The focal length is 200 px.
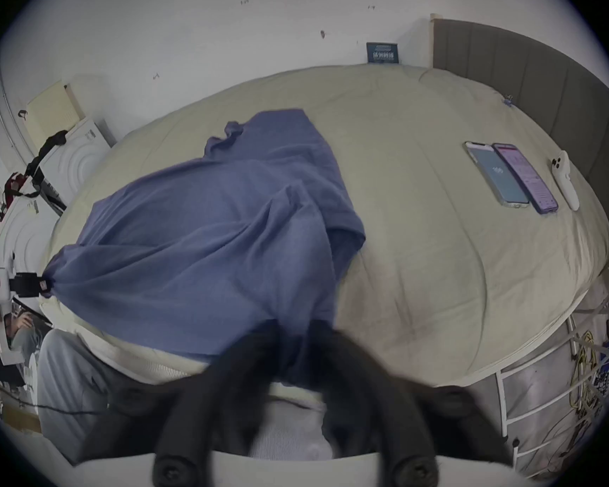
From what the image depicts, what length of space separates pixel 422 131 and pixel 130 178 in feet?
2.182

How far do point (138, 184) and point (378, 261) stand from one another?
0.429 metres

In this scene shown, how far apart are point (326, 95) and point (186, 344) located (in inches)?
21.56

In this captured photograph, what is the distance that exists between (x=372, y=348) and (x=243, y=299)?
0.116 m

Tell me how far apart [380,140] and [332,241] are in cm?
20.1

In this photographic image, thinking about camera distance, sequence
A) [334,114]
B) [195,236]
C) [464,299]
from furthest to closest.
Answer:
1. [334,114]
2. [195,236]
3. [464,299]

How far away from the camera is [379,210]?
203mm

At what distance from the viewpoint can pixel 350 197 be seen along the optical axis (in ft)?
0.714

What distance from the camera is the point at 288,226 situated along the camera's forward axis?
191 mm

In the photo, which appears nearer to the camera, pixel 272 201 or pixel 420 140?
pixel 272 201

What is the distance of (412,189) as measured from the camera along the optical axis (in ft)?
0.692

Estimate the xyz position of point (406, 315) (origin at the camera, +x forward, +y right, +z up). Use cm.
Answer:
(14.8, 8.5, -6.0)

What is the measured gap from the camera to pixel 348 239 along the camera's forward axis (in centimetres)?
18.3

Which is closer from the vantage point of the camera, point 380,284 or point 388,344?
point 388,344

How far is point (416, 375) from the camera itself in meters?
0.124

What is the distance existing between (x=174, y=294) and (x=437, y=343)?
0.250 meters

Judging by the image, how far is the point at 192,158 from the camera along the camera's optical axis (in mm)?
336

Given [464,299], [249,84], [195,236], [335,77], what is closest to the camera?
[464,299]

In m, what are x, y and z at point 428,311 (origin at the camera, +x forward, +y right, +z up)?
(0.145, 0.106, -0.059)

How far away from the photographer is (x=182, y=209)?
0.241 m

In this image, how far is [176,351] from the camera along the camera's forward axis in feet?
0.485

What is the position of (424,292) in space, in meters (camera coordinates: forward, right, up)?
(0.153, 0.106, -0.044)

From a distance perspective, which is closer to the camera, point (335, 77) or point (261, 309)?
point (261, 309)
